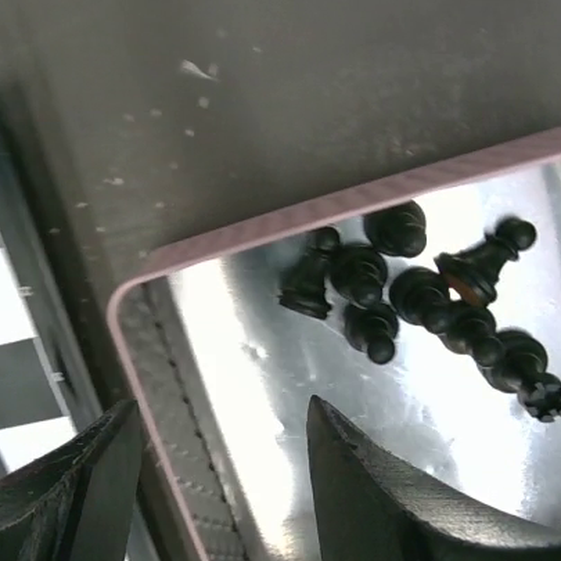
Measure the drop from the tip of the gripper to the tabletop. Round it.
roughly 0.08 m
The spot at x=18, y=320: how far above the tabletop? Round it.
roughly 0.02 m
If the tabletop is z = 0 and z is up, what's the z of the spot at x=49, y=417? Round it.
roughly 0.02 m
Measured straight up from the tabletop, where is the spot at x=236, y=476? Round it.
roughly 0.00 m
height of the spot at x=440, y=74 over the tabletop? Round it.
roughly 0.00 m
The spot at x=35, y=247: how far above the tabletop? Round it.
roughly 0.02 m
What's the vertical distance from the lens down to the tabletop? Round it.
roughly 0.21 m
